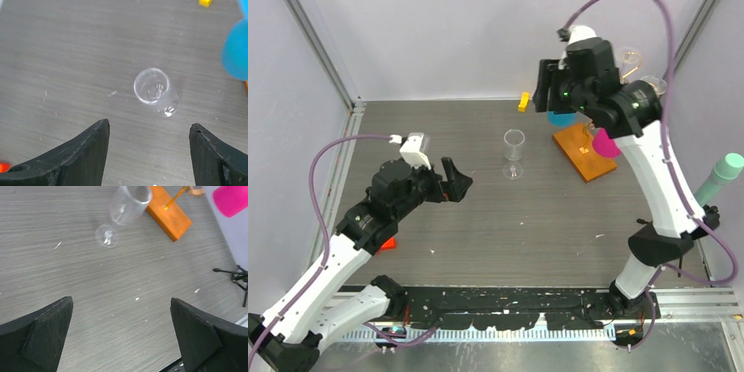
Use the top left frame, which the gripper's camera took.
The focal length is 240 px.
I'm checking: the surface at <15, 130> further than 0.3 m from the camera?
Yes
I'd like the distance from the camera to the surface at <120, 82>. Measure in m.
0.594 m
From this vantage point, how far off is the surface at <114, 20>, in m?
0.635 m
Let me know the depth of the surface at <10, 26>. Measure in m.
0.735 m
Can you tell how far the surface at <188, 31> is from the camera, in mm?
568 mm
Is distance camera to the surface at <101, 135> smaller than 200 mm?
Yes
